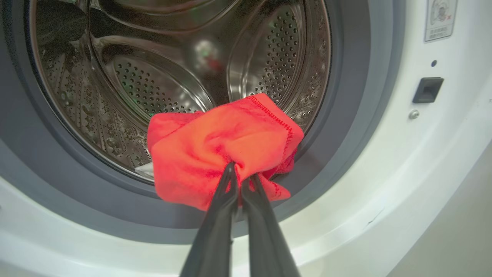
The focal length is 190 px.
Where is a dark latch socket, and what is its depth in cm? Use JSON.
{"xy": [428, 89], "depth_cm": 13.5}
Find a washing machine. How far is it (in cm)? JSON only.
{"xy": [384, 173], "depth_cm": 17.8}
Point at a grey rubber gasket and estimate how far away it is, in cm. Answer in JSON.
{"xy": [346, 127], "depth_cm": 14.8}
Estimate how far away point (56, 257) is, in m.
0.18
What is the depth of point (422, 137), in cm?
15.8
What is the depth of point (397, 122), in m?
0.15
